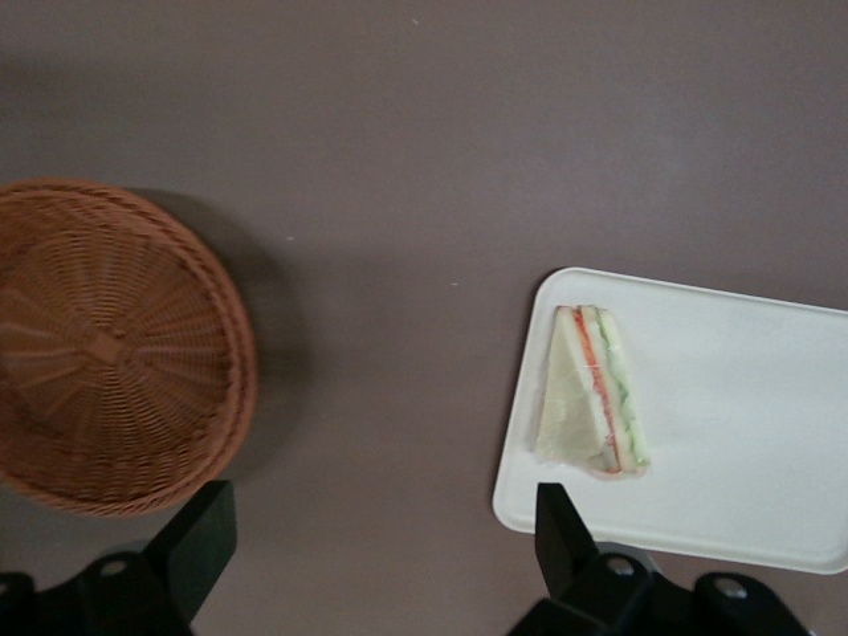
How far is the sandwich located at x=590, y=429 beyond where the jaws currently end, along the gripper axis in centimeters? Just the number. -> 27
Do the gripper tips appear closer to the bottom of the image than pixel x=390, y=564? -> no
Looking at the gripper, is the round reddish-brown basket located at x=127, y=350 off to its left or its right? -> left
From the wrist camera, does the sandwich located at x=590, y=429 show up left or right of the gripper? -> right
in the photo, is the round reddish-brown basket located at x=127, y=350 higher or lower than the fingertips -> higher
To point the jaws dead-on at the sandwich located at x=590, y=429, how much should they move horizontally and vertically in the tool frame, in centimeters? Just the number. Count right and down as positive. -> 16, 9
